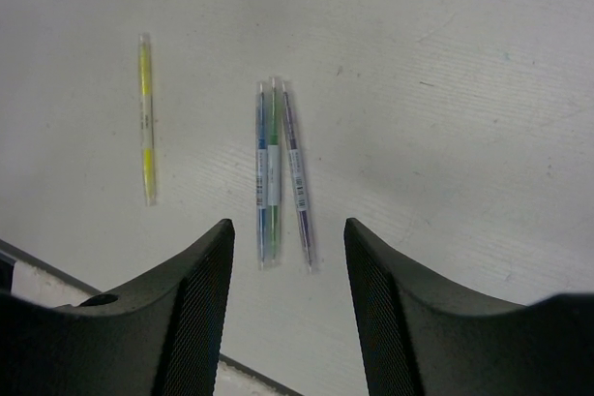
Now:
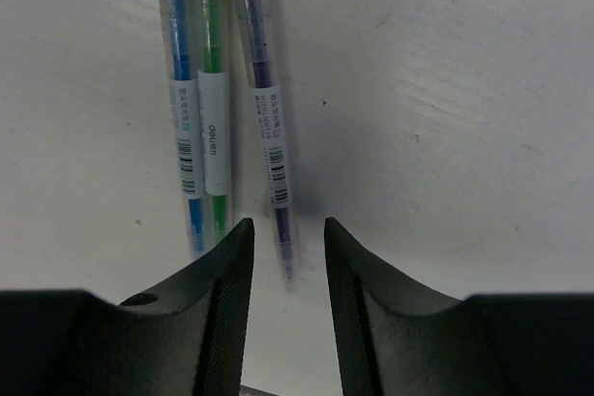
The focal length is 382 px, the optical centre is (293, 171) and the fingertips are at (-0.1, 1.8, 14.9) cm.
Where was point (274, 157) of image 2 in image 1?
[297, 182]
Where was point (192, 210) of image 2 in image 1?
[261, 215]
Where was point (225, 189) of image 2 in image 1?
[276, 202]
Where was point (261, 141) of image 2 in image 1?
[292, 175]
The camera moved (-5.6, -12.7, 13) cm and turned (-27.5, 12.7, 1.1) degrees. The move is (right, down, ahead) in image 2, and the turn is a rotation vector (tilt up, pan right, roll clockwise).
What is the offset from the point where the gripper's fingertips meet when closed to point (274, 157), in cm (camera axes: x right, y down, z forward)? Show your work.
Same point in image 1: (297, 182)
Lens distortion: small
Without the rotation = (297, 182) rotated by (27.5, -12.7, -1.1) degrees = (203, -16)
Parallax in y = -16 - 157 = -173 px
Pixels from centre = -16 - 171 = -187 px
Depth = (focal length * move down - pixels from centre * move ahead) / parallax = (382 * (-12.7) - (-187) * 13) / (-173) = (-4851.4 - (-2431)) / (-173) = -2420.4 / (-173) = 14.0 cm
Right of the camera = (x - centre x) * depth / focal length = (274 - 293) * 14.0 / 382 = -0.7 cm
Down from the camera = (y - centre y) * depth / focal length = (157 - 171) * 14.0 / 382 = -0.5 cm
Offset = (right, down, depth) - fingertips = (-0.7, -0.5, 14.0) - (-0.1, 1.8, 14.9) = (-0.6, -2.3, -0.9) cm
If I closed now, would that point be between the fingertips? no
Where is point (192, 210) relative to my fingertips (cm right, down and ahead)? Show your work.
Same point in image 1: (261, 215)
Lens distortion: small
Without the rotation = (261, 215) rotated by (27.5, -12.7, -1.1) degrees = (165, 23)
Parallax in y = 23 - 210 = -187 px
Pixels from centre = 23 - 171 = -148 px
Depth = (focal length * move down - pixels from centre * move ahead) / parallax = (382 * (-12.7) - (-148) * 13) / (-187) = (-4851.4 - (-1924)) / (-187) = -2927.4 / (-187) = 15.7 cm
Right of the camera = (x - centre x) * depth / focal length = (192 - 293) * 15.7 / 382 = -4.2 cm
Down from the camera = (y - centre y) * depth / focal length = (210 - 171) * 15.7 / 382 = 1.6 cm
Offset = (right, down, depth) - fingertips = (-4.2, 1.6, 15.7) - (-0.1, 1.8, 14.9) = (-4.1, -0.2, 0.8) cm
If I closed now, would that point be between the fingertips? maybe
